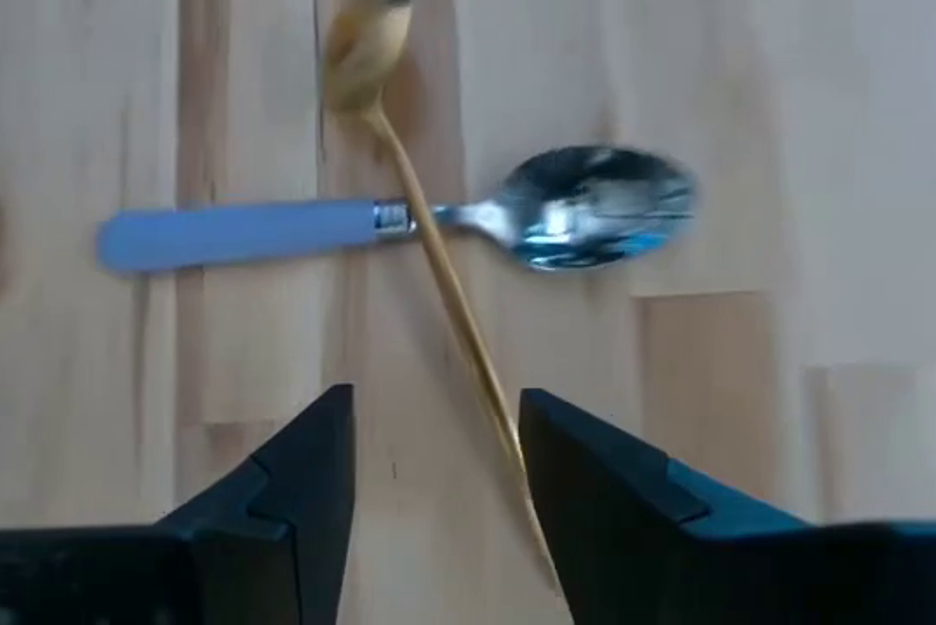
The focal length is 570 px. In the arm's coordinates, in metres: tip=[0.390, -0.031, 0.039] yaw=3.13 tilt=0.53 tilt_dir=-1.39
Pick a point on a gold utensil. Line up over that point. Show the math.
Gold utensil: pixel (456, 300)
Where the gripper would land: (455, 405)
Error right in the image ≈ 0.001 m
Error up in the image ≈ 0.029 m
Image right, in the arm's axes = (cos(yaw), sin(yaw)) = (cos(3.13), sin(3.13)) = (-1.000, 0.012)
Image up, in the arm's axes = (-sin(yaw), cos(yaw)) = (-0.012, -1.000)
Move = error right × image right + error up × image up = 0.001 × (-1.000, 0.012) + 0.029 × (-0.012, -1.000) = (-0.001, -0.029) m
New position = tip + move = (0.390, -0.031) + (-0.001, -0.029) = (0.389, -0.060) m
Length of the move = √((-0.001)² + (-0.029)²) = 0.029 m
Already lined up (within 0.02 m)? 0.029 ≥ 0.02, so no
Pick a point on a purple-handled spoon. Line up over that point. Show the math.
Purple-handled spoon: pixel (388, 215)
Where the gripper would land: (455, 405)
Error right in the image ≈ -0.019 m
Error up in the image ≈ 0.053 m
Image right, in the arm's axes = (cos(yaw), sin(yaw)) = (cos(3.13), sin(3.13)) = (-1.000, 0.012)
Image up, in the arm's axes = (-sin(yaw), cos(yaw)) = (-0.012, -1.000)
Move = error right × image right + error up × image up = -0.019 × (-1.000, 0.012) + 0.053 × (-0.012, -1.000) = (0.018, -0.053) m
New position = tip + move = (0.390, -0.031) + (0.018, -0.053) = (0.408, -0.084) m
Length of the move = √(0.018² + (-0.053)²) = 0.056 m
Already lined up (within 0.02 m)? 0.056 ≥ 0.02, so no
